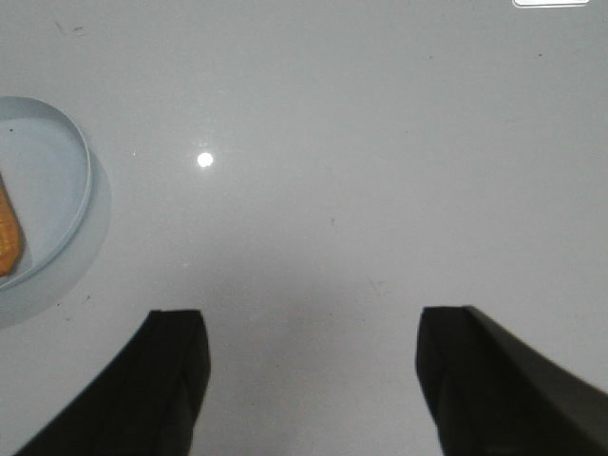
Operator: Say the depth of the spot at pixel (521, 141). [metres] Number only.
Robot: 0.402
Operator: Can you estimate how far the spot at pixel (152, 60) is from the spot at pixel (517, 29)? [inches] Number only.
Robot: 13.8
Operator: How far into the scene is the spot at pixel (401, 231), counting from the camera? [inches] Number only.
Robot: 14.8
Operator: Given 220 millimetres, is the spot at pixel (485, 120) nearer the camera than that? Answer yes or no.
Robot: No.
